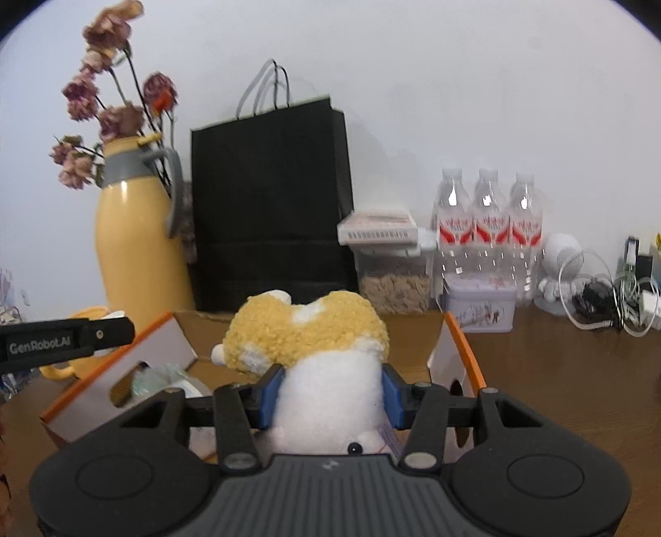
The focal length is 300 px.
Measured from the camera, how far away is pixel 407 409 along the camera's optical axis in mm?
96

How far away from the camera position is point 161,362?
1.034 feet

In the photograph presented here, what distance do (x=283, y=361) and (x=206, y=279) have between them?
0.418 metres

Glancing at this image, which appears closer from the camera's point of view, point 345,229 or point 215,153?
point 345,229

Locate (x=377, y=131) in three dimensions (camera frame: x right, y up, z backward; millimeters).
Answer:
(78, 279, -459)

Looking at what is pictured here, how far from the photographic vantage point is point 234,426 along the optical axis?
7.0 centimetres

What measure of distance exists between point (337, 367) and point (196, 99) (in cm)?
63.6

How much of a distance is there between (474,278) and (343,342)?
0.357m

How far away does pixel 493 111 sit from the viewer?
1.293 ft

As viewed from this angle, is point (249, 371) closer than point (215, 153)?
Yes

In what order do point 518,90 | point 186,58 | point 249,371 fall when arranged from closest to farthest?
point 249,371 → point 518,90 → point 186,58

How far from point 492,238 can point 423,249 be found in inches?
5.96

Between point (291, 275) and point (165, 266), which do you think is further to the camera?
point (291, 275)

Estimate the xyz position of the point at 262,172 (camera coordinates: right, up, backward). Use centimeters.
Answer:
(-10.1, 18.6, -42.1)

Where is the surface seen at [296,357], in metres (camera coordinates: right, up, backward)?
(-0.016, -0.027, -0.138)

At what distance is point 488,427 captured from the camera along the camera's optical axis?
66 mm

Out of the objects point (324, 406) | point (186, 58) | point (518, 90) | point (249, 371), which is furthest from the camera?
point (186, 58)

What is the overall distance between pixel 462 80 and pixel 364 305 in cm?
48.2

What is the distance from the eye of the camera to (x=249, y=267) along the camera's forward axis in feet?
1.560

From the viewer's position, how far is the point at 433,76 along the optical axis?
397 millimetres

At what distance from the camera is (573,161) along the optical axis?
38.2 cm

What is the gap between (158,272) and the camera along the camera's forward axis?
377 millimetres

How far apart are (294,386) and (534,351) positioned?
35.7cm
